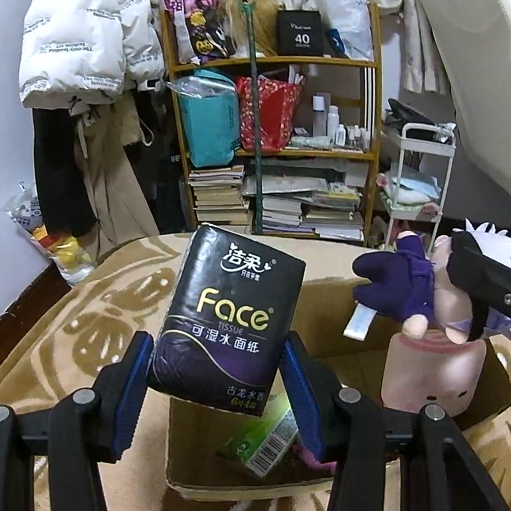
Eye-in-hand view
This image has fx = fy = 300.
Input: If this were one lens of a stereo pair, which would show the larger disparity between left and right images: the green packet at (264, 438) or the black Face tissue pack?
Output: the black Face tissue pack
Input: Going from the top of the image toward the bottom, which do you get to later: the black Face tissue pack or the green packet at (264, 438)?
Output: the green packet
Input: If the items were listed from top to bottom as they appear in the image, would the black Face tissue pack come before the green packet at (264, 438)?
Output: yes
